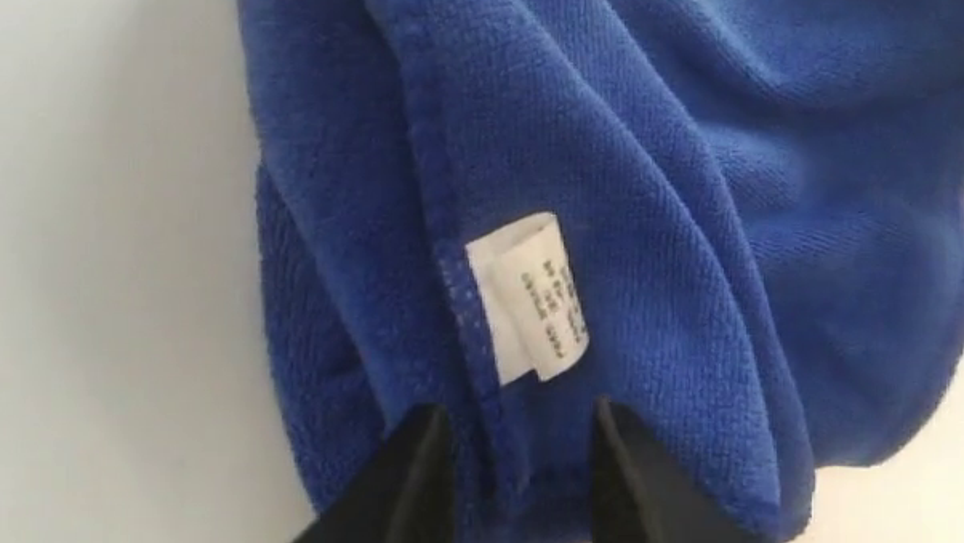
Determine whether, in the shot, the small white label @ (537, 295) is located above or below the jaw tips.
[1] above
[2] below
1
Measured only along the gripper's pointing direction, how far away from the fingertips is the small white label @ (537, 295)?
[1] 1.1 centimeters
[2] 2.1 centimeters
2
